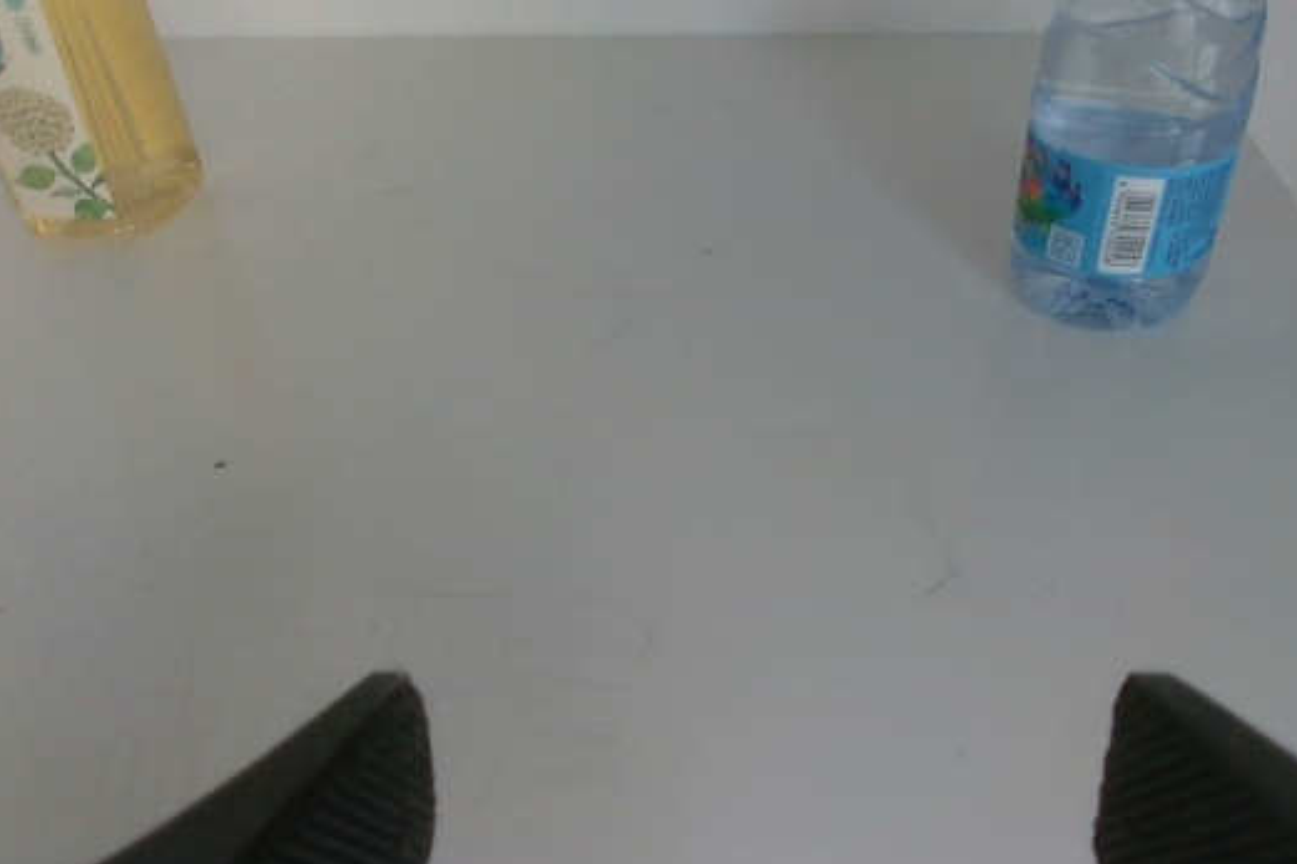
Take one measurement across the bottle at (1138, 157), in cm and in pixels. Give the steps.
True span ≈ 5.9 cm
Edge pixels: (1029, 139), (1230, 173)
Apparent span = √((1230 − 1029)² + (173 − 139)²) = 204 px
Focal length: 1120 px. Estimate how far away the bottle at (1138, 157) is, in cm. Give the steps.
Distance from the camera = focal length × true span / apparent span = 1120 × 5.9 / 204 = 32.4 cm
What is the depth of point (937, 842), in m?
0.238
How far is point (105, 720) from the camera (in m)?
0.266
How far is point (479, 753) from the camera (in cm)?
25.7
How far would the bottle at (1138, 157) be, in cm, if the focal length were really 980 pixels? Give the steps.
Distance from the camera = focal length × true span / apparent span = 980 × 5.9 / 204 = 28.3 cm
